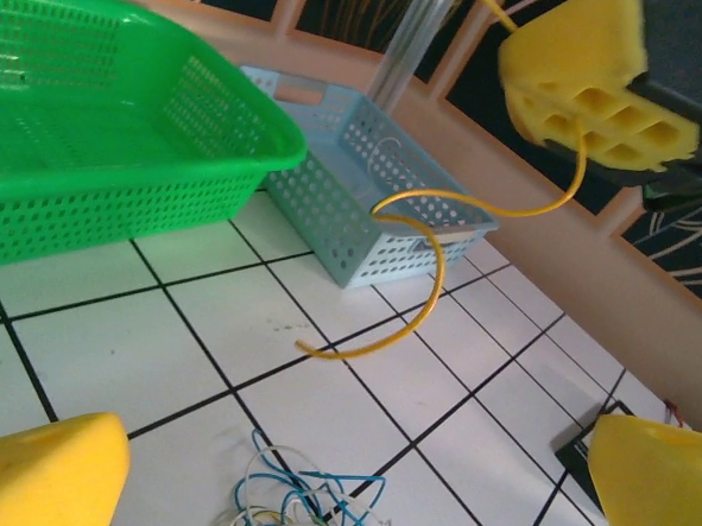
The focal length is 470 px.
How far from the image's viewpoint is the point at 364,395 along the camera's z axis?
1.196ft

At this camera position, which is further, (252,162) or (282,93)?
(282,93)

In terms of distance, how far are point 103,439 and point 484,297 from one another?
0.528 m

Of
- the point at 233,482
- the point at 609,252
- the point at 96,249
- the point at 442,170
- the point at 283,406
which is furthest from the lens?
the point at 609,252

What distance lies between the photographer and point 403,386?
0.393m

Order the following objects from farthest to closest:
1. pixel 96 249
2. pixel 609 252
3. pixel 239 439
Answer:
1. pixel 609 252
2. pixel 96 249
3. pixel 239 439

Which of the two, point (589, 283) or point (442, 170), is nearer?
point (442, 170)

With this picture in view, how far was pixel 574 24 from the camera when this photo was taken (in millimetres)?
137

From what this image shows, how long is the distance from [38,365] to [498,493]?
326 millimetres

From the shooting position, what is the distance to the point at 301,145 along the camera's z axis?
41.3 centimetres

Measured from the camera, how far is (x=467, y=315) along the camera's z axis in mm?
523

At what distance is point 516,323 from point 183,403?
0.406 meters

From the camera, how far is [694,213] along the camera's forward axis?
59.3 cm

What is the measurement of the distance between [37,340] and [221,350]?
11.2cm

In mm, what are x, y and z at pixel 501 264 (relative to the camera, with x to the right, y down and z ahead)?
(214, 2, 667)

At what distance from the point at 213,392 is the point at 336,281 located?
0.584ft

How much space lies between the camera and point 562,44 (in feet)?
0.452

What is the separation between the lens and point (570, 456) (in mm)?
409

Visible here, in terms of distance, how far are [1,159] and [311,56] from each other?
1.491 feet

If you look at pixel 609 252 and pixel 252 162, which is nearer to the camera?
pixel 252 162

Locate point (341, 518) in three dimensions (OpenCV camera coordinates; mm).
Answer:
(-6, 156, 283)

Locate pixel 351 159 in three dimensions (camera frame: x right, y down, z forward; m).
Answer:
(0.000, -0.148, 0.674)

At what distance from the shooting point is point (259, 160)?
0.356 m
